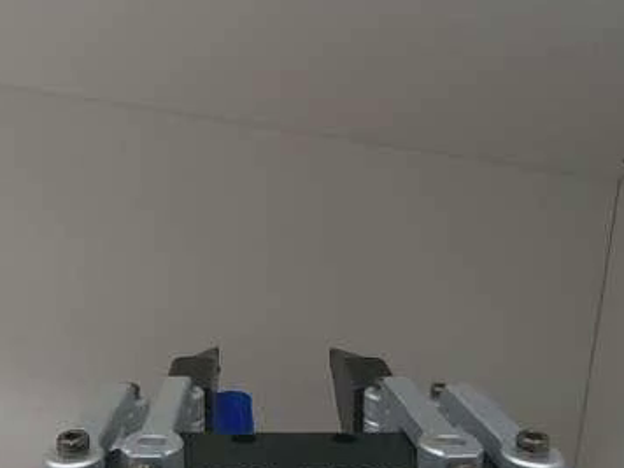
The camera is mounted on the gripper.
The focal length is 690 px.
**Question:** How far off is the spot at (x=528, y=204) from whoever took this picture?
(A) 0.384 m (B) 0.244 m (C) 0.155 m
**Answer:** (A)

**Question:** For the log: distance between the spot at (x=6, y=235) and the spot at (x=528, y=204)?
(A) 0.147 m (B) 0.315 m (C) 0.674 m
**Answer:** (B)

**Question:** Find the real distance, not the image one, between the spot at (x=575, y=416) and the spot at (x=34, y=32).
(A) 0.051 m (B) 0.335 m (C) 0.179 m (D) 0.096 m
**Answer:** (B)

